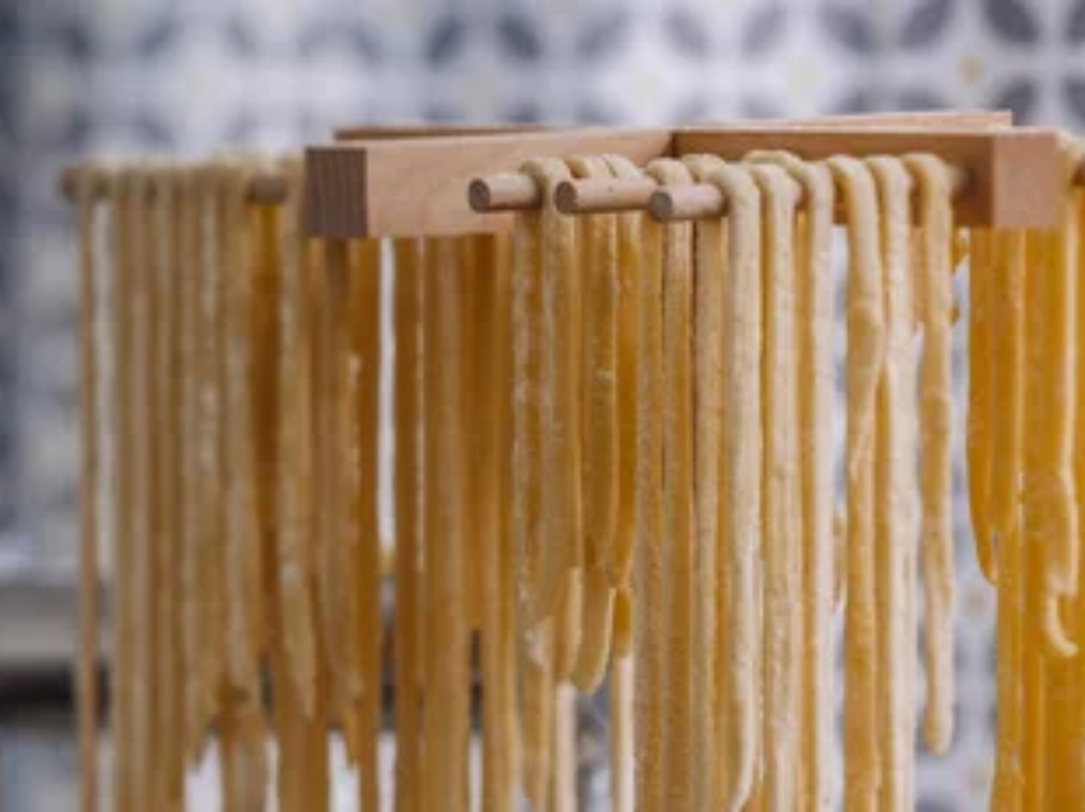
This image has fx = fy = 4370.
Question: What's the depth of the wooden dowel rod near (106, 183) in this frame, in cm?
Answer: 135.0

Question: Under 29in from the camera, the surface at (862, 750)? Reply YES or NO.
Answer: NO

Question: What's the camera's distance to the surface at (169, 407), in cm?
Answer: 134.3

